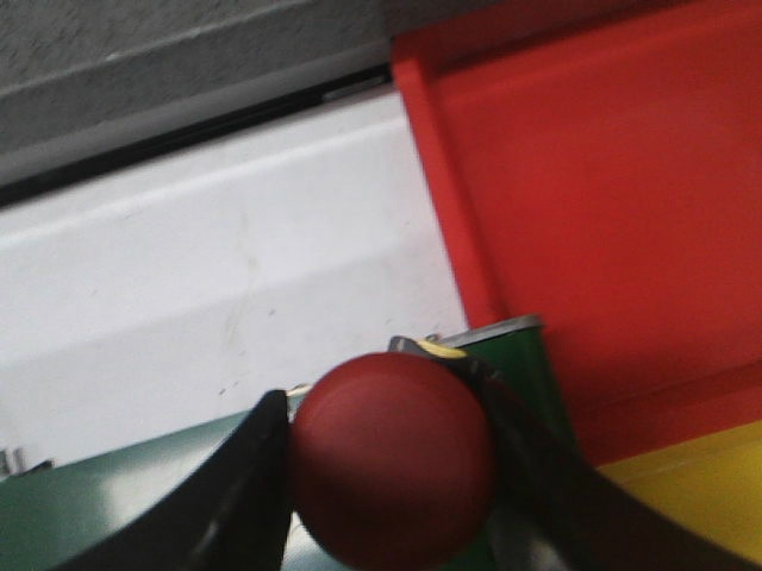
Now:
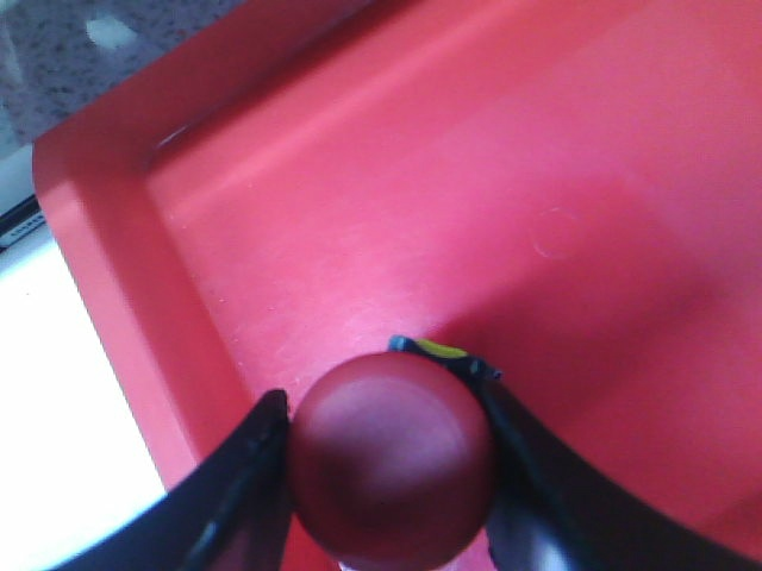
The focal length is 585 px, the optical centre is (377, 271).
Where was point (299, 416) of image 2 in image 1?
on the gripper
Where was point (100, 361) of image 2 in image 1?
[382, 177]
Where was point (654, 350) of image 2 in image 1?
[728, 236]
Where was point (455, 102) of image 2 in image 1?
[637, 82]
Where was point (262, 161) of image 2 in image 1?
[509, 88]
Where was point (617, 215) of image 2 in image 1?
[722, 163]
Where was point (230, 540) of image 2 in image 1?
on the gripper
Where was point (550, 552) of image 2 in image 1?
on the gripper
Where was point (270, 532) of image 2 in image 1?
on the gripper
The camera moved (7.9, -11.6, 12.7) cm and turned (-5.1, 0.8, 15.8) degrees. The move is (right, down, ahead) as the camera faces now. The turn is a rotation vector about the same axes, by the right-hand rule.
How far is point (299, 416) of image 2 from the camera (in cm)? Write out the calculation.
In image 1: it moves with the camera, so can't triangulate
Depth by eye ~ 9.8 cm
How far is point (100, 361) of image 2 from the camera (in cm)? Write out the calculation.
In image 1: (382, 177)
Lens distortion: small
Without the rotation = (382, 177) rotated by (5.1, -0.8, -15.8) degrees = (340, 127)
Disparity in x = 340 - 100 = 240 px
Pixels from centre = 340 - 377 = -37 px
Depth = (focal length * move right - pixels from centre * move ahead) / disparity = (585 * 7.9 - (-37) * 12.7) / 240 = (4621.5 - (-469.9)) / 240 = 5091.4 / 240 = 21.2 cm
